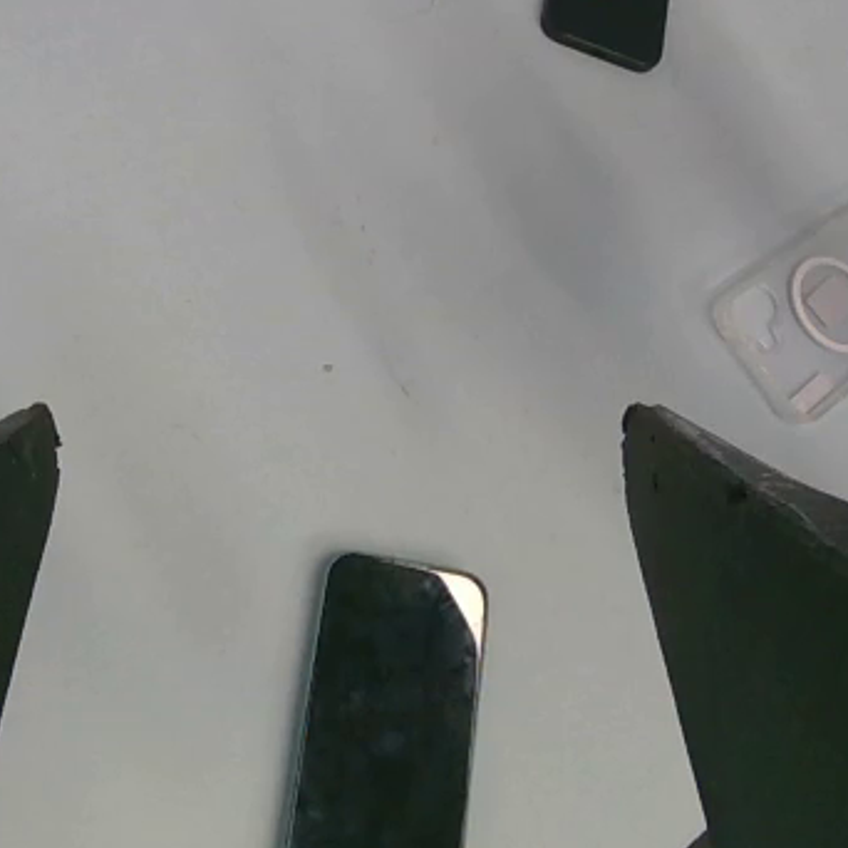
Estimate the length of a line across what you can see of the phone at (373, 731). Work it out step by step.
Real size ≈ 6.9 cm
Opposite edges: (302, 724), (472, 743)
Apparent size = √((472 − 302)² + (743 − 724)²) = 171 px
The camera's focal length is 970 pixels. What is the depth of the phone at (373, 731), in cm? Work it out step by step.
Distance = focal length × real size / apparent size = 970 × 6.9 / 171 = 39.1 cm
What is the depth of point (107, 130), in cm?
44.0
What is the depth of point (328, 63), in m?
0.484
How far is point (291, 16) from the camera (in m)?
0.487
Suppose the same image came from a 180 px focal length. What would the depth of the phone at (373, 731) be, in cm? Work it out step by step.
Distance = focal length × real size / apparent size = 180 × 6.9 / 171 = 7.3 cm
